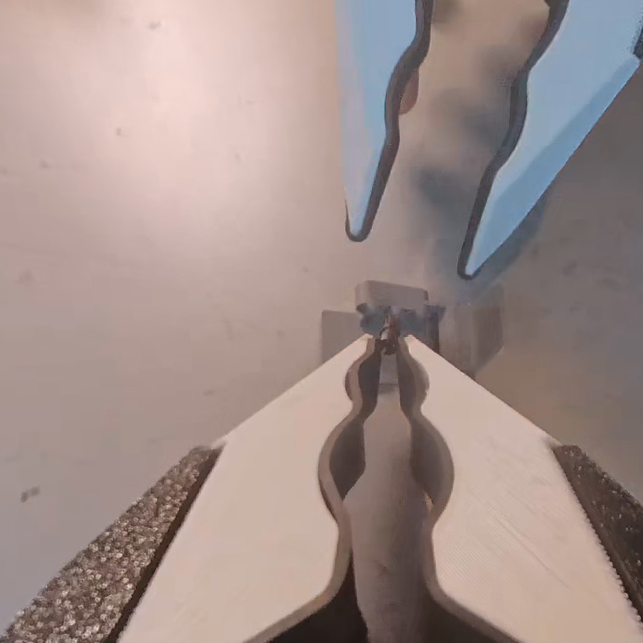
**Question:** Tell me how far into the scene the spot at (42, 296) sits, measured from the camera. No need to be exact.
**Answer:** 19 centimetres

**Question:** Tell me how far into the scene the spot at (429, 351) sits, measured from the camera. No need to be exact.
**Answer:** 12 centimetres

**Question:** Tell me how far into the scene the spot at (107, 114) sits, measured from the camera. No need to be exact.
**Answer:** 23 centimetres

**Question:** Tell me how far into the scene the spot at (397, 16) sits, measured from the camera. No need to be exact.
**Answer:** 14 centimetres

**Question:** Tell me how far into the scene the spot at (19, 125) sits, measured from the camera. No need to be exact.
**Answer:** 23 centimetres

**Question:** Tell me how far into the scene the spot at (530, 27) sits, measured from the camera. No need to be exact.
**Answer:** 24 centimetres

